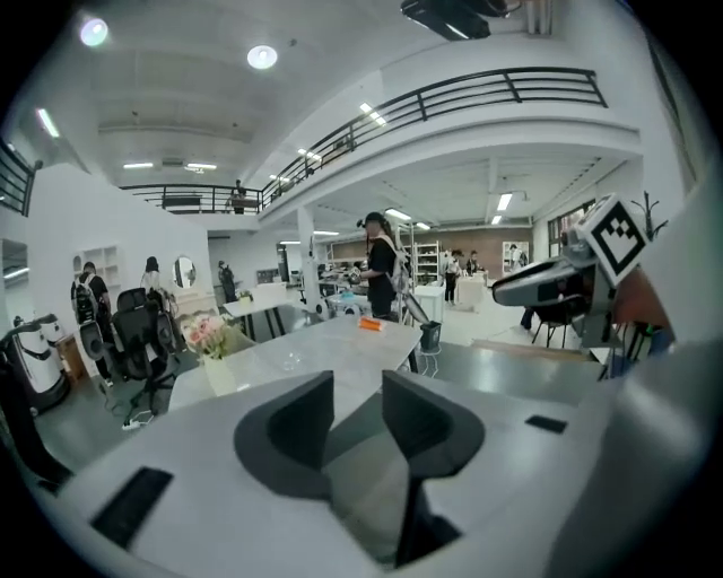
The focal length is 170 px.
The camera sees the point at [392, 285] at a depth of 1.59 m.
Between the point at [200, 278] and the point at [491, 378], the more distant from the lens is the point at [200, 278].
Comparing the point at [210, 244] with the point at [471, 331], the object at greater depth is the point at [210, 244].
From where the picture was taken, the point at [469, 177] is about 2.48 m away.
